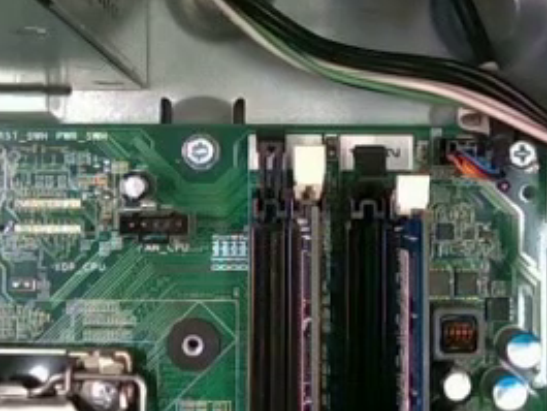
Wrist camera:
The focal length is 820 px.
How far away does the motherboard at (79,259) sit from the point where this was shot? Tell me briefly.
Estimated at 0.184 m.
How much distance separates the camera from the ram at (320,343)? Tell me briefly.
0.166 m or so.
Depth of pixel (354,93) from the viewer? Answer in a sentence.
The camera is 0.189 m from pixel (354,93).
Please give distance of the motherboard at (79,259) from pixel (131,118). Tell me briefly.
0.034 m
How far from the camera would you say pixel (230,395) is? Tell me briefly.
About 0.185 m from the camera.
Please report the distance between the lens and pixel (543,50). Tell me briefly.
Roughly 0.193 m from the viewpoint.
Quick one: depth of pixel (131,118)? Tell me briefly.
0.189 m.
